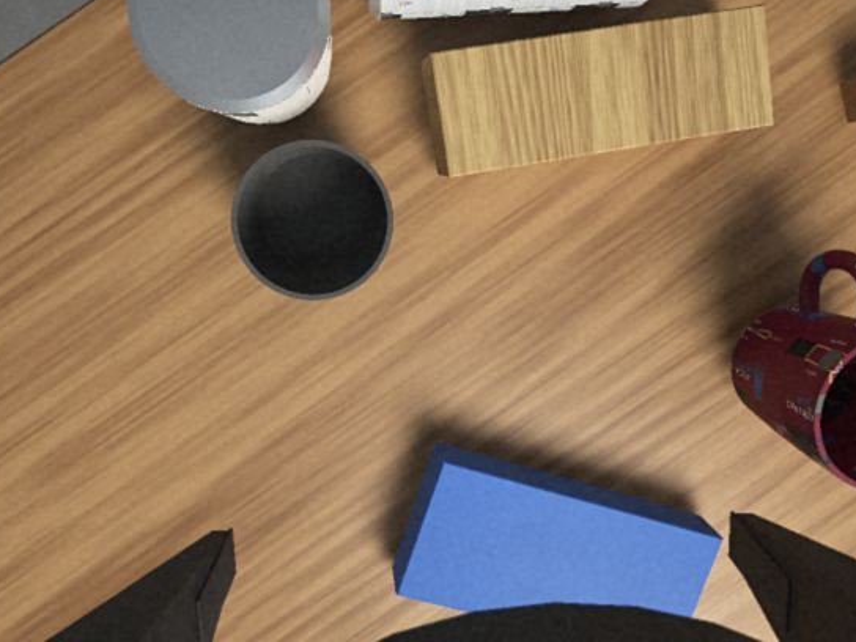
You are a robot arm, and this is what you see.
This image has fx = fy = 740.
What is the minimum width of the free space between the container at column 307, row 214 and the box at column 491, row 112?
30 mm
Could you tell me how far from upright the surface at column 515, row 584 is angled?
90°
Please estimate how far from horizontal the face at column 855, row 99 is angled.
90°
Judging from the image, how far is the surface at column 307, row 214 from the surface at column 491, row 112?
105 mm
